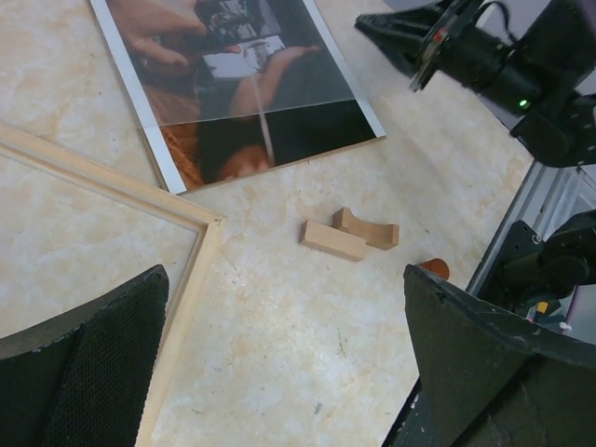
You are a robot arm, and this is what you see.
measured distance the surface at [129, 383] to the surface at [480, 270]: 516 mm
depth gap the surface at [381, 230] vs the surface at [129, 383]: 370 mm
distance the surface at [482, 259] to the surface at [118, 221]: 457 mm
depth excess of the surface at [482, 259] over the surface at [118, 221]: 175 mm
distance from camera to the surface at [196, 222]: 392 mm
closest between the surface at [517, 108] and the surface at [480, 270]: The surface at [517, 108]
